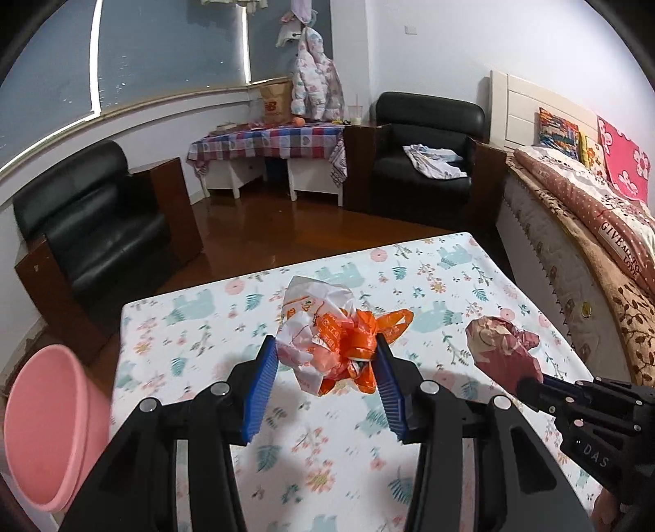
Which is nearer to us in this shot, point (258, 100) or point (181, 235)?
point (181, 235)

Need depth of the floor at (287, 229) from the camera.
about 144.1 cm

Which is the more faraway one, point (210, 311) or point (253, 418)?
point (210, 311)

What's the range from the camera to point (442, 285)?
about 29.4 cm

